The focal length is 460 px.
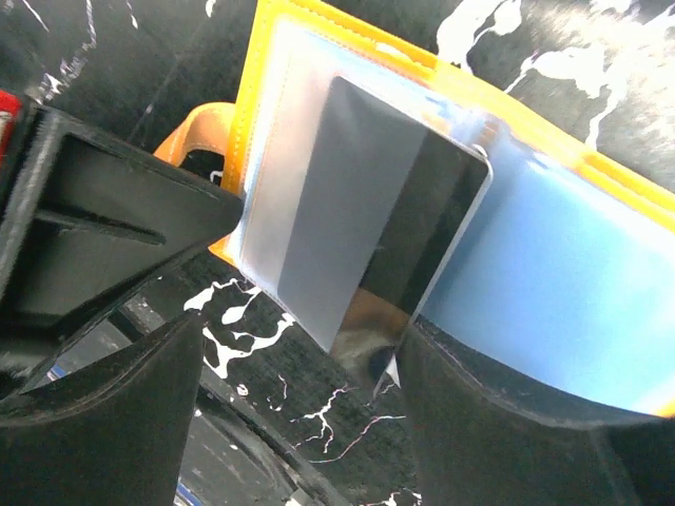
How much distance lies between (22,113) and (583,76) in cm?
14.3

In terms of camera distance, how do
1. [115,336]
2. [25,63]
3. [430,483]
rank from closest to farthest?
[430,483] < [25,63] < [115,336]

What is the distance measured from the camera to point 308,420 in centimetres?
21.6

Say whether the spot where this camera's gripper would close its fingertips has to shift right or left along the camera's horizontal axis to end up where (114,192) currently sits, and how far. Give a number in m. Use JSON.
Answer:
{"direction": "left", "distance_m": 0.049}

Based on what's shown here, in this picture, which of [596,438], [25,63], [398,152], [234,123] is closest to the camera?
[596,438]

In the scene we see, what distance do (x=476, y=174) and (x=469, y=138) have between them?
0.43 inches

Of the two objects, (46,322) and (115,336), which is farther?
(115,336)

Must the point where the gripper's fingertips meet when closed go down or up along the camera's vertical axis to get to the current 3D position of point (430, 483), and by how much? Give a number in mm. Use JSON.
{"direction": "down", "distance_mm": 32}

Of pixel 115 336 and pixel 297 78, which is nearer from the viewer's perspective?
pixel 297 78

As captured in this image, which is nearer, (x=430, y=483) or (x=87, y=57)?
(x=430, y=483)

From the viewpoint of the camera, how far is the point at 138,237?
0.13 m

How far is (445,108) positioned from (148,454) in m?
0.11

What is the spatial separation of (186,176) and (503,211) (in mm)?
97

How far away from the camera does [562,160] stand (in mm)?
130

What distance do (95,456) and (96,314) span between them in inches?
2.81

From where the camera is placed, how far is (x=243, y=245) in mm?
171

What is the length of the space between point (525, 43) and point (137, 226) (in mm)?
125

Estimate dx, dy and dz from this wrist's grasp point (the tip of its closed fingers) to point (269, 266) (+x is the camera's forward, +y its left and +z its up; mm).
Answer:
(19, 12, 16)

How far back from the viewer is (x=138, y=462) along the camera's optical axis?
0.09m

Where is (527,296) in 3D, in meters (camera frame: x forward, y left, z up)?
(0.143, -0.057, -0.013)

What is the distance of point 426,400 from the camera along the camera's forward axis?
0.355 ft

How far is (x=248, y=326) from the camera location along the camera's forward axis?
0.20 m

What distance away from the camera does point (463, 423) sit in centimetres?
8.4

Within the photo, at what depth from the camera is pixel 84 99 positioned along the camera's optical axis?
0.18m

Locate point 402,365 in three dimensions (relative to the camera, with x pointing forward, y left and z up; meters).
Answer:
(0.135, -0.019, -0.033)

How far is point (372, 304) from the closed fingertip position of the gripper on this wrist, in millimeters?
25

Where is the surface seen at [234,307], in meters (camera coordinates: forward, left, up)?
(0.202, 0.046, -0.024)
